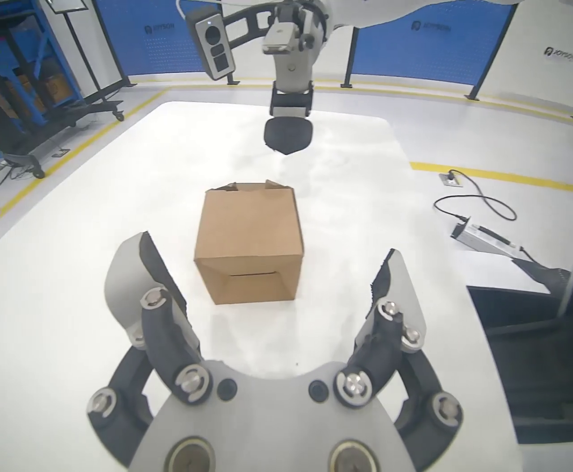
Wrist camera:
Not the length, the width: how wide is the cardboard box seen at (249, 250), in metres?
Close to 0.080 m.

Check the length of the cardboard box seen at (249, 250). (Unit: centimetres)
Approximately 11.5 cm.

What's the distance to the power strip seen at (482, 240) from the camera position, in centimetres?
The camera is 93.2 cm from the power strip seen at (482, 240).

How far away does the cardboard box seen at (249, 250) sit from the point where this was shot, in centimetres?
About 15.8 cm from the camera.

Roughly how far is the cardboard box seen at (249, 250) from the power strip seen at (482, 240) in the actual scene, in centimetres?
My estimate is 124.6 cm.

